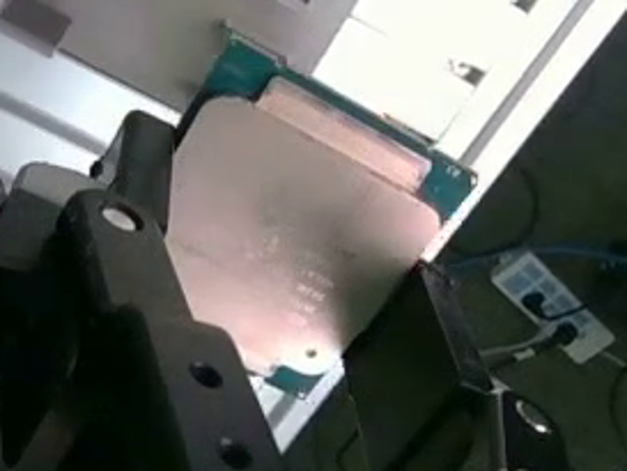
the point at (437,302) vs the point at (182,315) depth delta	4.8 centimetres.
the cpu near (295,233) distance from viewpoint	14.3 centimetres.
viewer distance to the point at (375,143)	13.9 centimetres.
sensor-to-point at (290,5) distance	39.9 centimetres.
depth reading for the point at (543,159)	135.4 centimetres.
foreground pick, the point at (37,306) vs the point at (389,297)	The point at (37,306).
